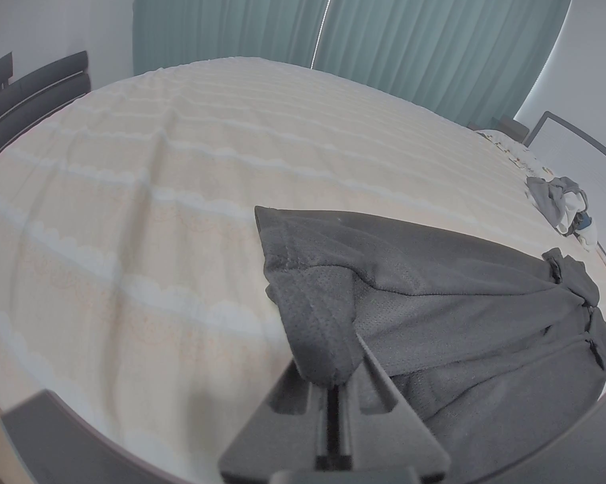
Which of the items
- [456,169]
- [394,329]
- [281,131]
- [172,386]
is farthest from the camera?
[456,169]

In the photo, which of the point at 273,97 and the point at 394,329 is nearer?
the point at 394,329

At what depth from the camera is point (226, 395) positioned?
0.083m

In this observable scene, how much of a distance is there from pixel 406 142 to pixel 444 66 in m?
1.413

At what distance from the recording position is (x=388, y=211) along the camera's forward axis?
0.619 feet

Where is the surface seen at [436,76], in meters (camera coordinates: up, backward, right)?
(1.182, -1.003, 0.917)

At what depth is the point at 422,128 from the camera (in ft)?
1.612

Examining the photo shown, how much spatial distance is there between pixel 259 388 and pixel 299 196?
0.142 metres

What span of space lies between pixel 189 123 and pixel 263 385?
29.1cm

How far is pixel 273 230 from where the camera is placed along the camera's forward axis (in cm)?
12.7

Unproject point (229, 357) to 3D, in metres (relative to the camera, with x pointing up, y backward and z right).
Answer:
(-0.057, -0.094, -0.037)

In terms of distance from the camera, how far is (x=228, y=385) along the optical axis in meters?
0.086

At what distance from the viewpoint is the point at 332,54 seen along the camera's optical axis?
107.1cm

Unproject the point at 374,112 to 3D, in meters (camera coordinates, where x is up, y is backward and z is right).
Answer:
(0.337, -0.456, 0.179)

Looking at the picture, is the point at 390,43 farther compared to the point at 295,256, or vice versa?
the point at 390,43

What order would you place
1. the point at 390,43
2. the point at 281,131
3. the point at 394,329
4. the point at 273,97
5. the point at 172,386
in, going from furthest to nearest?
the point at 390,43 → the point at 273,97 → the point at 281,131 → the point at 394,329 → the point at 172,386

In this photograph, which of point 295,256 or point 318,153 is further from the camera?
point 318,153

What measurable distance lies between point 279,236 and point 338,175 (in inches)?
4.86

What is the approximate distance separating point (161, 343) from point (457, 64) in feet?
6.242

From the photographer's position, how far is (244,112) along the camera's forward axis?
281mm

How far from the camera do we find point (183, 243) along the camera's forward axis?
0.128 metres

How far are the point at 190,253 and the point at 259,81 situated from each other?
1.758 feet

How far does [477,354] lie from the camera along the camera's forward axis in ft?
0.326
